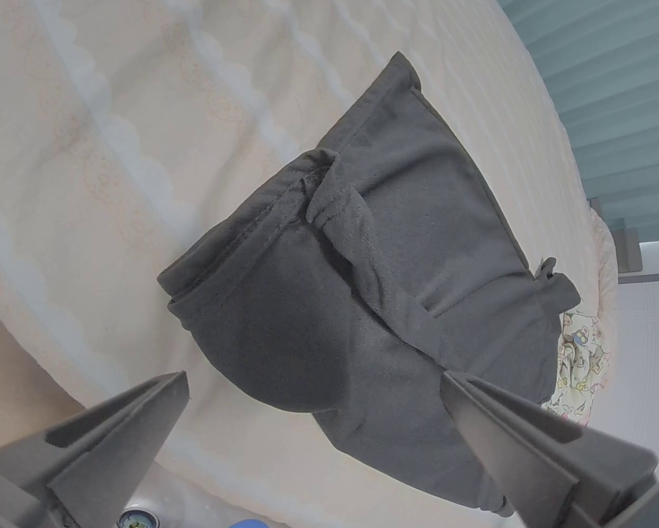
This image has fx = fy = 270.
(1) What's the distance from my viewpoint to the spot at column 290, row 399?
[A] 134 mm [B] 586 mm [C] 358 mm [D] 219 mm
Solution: A
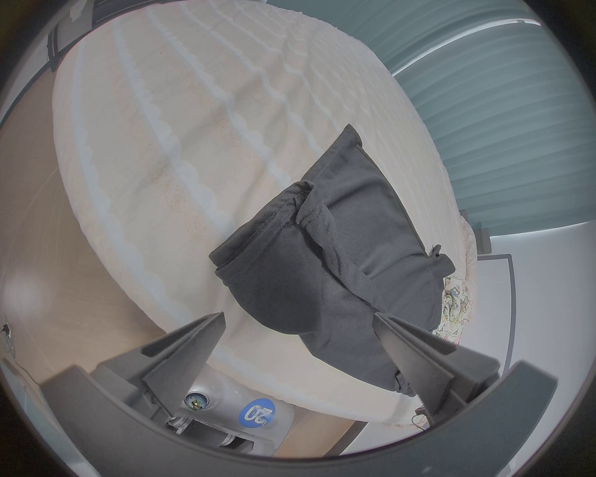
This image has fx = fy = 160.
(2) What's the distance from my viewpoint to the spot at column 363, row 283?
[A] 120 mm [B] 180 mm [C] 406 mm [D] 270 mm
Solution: B
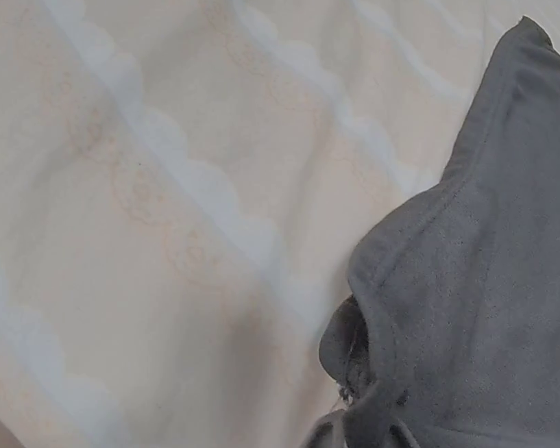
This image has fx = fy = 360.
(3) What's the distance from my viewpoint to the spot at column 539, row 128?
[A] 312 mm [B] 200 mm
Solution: B
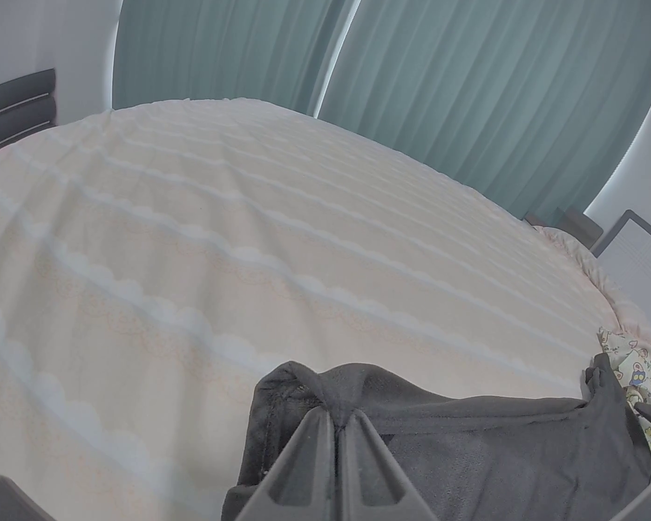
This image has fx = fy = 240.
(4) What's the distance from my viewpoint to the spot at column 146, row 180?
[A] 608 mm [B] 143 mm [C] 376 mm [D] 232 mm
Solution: D
